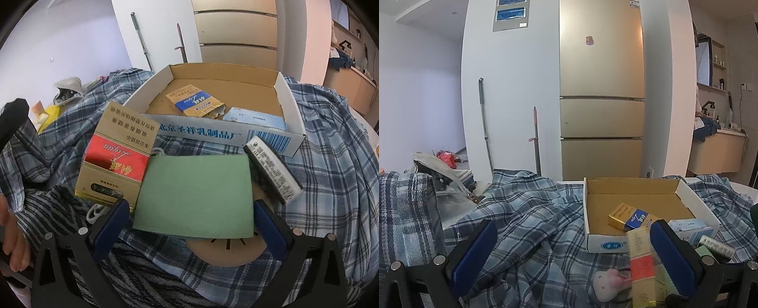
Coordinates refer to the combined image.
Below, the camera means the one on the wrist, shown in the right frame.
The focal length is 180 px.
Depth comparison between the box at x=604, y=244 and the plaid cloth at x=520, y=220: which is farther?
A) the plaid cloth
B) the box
A
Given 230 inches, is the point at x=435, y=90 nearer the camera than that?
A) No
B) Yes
B
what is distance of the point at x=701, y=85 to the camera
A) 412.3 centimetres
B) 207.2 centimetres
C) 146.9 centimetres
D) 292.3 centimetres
C
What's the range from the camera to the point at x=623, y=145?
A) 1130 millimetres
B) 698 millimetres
A
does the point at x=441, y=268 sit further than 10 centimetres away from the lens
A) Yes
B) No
B
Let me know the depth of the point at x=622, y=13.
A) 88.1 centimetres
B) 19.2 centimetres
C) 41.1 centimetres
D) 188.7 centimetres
A
